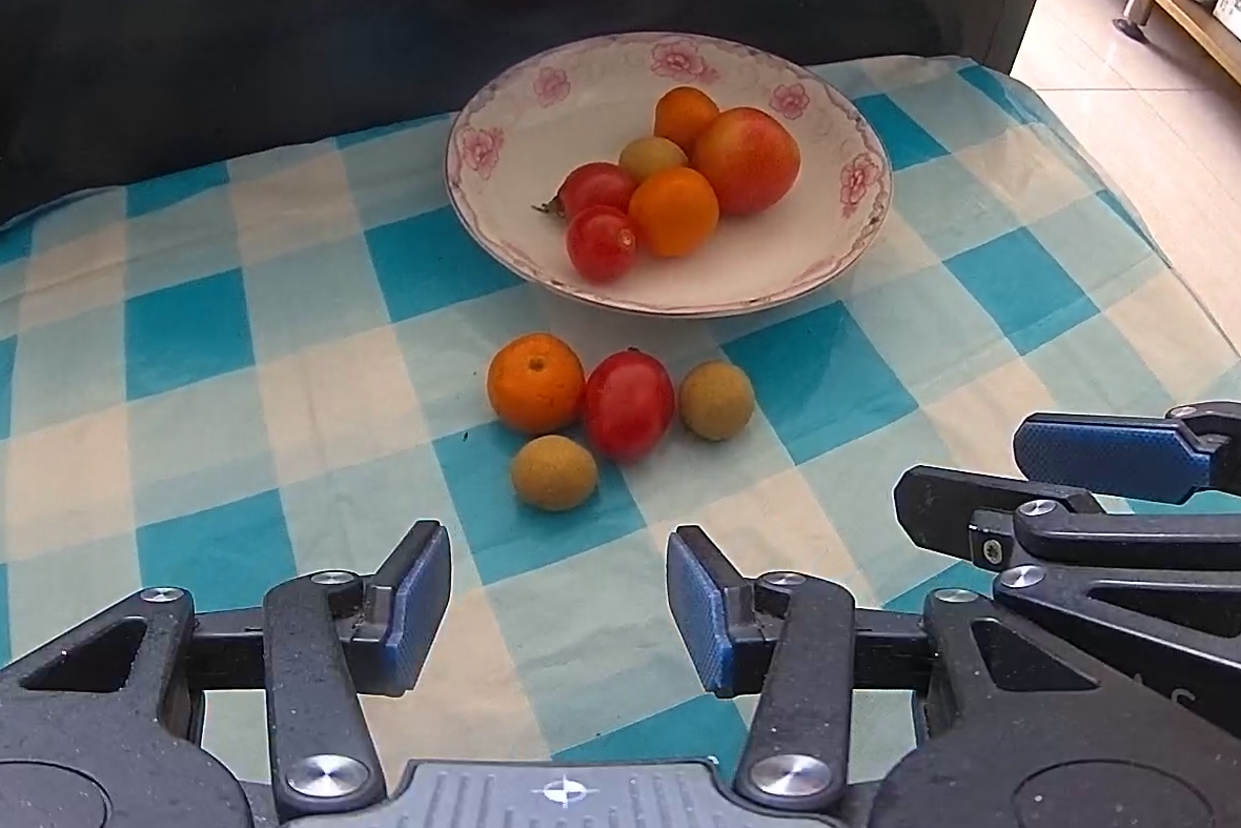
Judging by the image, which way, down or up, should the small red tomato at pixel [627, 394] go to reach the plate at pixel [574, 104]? Up
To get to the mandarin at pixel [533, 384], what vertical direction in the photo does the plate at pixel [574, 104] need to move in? Down
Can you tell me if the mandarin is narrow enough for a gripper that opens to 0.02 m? Nope
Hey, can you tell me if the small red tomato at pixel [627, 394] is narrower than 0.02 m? Nope
